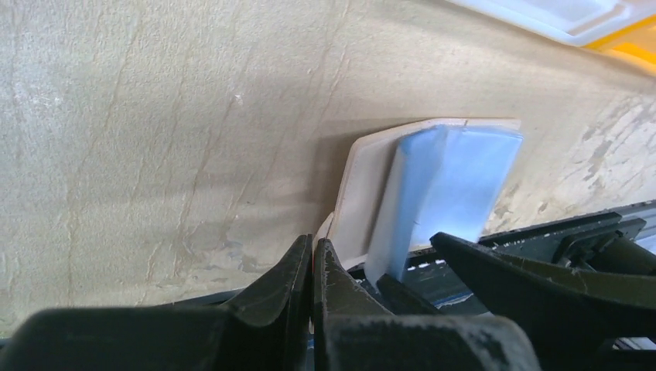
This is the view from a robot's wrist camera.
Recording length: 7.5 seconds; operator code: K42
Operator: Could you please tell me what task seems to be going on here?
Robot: Handling a thin, folded or layered item
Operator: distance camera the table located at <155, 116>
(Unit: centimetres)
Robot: 13.2
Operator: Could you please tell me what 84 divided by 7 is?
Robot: 12
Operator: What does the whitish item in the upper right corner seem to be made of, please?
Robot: Probably plastic
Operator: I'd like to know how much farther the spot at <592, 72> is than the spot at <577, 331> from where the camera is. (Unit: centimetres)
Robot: 10.0
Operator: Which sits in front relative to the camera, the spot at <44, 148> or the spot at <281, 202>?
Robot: spot at <44, 148>
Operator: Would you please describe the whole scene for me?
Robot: Dark gripper fingers reach in from the bottom of the view toward a thin, layered item with pale beige and light blue parts. It rests on a grayish-beige surface with streaks and worn patches. Part of a whitish item and something orange-yellow can be seen in the upper right corner.
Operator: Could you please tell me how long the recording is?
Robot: 7.5 seconds
